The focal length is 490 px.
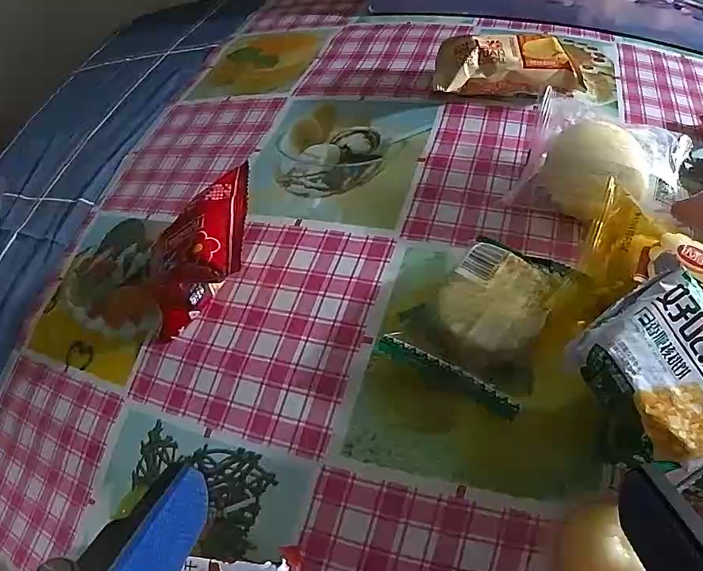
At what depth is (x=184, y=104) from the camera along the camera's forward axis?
41.0cm

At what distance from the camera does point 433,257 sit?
0.254 meters

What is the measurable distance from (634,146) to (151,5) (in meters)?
0.712

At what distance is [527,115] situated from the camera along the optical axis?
11.83 inches

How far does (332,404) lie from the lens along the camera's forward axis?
22.1 cm

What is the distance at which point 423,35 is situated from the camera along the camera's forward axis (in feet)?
1.265

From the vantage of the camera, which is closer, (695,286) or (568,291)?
(695,286)

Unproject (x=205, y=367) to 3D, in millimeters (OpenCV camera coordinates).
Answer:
(-78, 42, 249)

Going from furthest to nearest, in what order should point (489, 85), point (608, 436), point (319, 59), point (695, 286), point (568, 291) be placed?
1. point (319, 59)
2. point (489, 85)
3. point (568, 291)
4. point (608, 436)
5. point (695, 286)

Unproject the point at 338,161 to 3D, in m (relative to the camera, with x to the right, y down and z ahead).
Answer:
(-0.010, -0.081, 0.312)

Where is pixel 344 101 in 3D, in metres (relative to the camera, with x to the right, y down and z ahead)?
(-0.008, -0.139, 0.349)

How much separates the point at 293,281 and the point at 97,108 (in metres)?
0.383

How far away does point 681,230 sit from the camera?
0.202 m

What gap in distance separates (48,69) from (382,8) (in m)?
0.775

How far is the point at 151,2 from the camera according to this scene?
0.616m

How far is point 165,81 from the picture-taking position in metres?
0.453

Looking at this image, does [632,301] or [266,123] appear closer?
[632,301]

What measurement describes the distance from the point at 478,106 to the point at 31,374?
1.178ft

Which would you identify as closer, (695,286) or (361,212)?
(695,286)

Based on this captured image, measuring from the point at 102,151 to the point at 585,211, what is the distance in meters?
0.407

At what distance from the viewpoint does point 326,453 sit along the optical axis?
0.209 metres

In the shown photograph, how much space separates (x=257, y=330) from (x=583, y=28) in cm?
37.4

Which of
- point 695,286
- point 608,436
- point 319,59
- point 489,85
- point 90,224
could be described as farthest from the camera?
point 319,59
